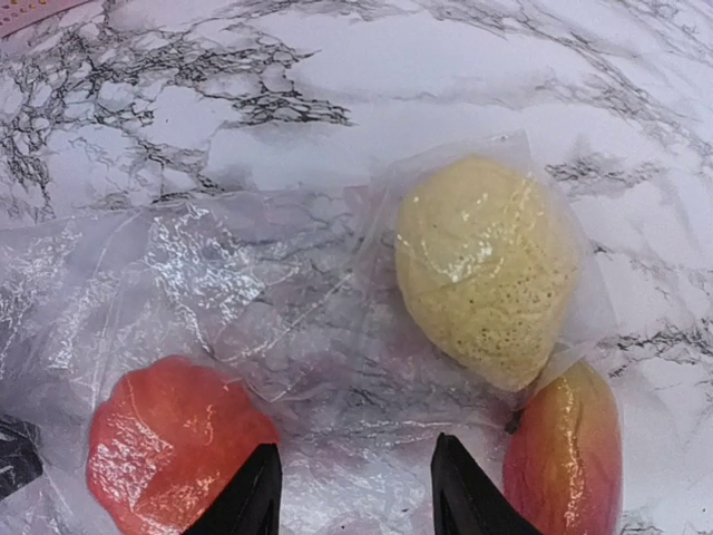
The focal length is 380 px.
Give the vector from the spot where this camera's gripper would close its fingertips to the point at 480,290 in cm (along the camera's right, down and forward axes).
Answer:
(3.6, -4.4, 1.4)

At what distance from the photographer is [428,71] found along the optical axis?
0.649ft

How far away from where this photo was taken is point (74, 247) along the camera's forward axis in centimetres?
18.9

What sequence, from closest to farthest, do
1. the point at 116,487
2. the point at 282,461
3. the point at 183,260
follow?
1. the point at 116,487
2. the point at 282,461
3. the point at 183,260

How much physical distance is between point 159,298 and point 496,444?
180 mm

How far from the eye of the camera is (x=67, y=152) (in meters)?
0.204

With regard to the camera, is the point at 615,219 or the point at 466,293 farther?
the point at 615,219

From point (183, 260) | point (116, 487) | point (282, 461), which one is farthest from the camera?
point (183, 260)

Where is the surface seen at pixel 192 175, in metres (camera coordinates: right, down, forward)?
(-0.084, -0.048, 0.192)

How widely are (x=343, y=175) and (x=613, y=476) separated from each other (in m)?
0.181

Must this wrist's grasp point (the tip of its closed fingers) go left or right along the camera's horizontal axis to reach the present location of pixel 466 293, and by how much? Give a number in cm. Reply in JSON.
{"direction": "right", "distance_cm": 3.2}

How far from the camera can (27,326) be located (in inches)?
7.14

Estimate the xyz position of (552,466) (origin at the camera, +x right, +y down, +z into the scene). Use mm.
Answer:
(73, 72, 111)

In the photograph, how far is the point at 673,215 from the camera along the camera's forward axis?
0.174 m

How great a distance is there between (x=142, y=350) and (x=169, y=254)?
0.171ft

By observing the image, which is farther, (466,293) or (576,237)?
(576,237)

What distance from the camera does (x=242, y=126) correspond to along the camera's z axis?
0.197m

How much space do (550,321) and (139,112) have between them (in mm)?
246

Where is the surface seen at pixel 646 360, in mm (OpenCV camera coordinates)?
(161, 52, 159)

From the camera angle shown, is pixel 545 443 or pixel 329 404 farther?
pixel 329 404

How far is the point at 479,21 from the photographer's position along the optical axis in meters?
0.205

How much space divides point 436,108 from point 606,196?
0.353ft

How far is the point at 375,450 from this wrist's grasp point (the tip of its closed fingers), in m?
0.075

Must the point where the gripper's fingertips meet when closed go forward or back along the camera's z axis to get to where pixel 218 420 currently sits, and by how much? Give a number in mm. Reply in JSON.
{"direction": "forward", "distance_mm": 22}

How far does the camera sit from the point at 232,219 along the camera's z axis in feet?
0.610

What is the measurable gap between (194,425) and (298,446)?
6.6 cm

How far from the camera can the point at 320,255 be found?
18.0 centimetres
